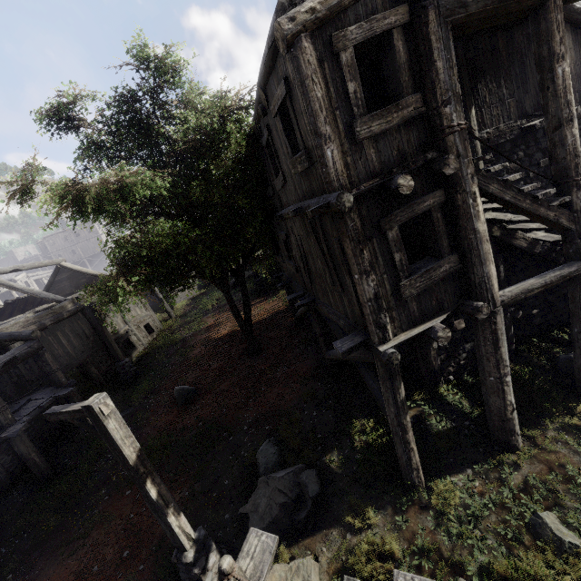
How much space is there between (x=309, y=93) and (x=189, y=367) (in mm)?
14483

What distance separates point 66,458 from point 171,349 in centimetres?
756

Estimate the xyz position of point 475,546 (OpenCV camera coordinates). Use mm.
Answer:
(3279, 4536, 5156)

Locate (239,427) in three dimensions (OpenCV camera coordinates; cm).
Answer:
(-179, 476, 1012)

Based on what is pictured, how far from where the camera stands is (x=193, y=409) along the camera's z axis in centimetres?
1204

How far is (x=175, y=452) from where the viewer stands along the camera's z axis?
396 inches

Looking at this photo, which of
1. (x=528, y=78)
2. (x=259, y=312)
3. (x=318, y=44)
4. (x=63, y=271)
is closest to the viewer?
(x=318, y=44)

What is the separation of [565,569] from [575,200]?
20.7 ft

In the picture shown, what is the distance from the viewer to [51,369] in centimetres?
1243

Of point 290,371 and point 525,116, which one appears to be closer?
point 525,116

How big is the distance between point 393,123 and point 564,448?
732cm

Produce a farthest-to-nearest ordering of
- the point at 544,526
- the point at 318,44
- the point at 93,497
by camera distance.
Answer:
the point at 93,497
the point at 544,526
the point at 318,44

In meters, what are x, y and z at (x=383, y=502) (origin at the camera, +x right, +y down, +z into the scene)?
(2.02, 4.60, 6.31)

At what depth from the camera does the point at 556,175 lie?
566 centimetres

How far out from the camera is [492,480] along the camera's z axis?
235 inches

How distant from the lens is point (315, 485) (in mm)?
6707

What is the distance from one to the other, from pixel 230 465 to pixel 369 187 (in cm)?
861

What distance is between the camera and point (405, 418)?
5.80 metres

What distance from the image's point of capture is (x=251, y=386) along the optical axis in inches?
474

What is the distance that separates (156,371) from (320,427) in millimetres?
11391

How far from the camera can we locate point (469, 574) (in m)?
4.82

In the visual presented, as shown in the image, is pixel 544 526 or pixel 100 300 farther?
pixel 100 300

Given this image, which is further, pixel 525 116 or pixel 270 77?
pixel 525 116
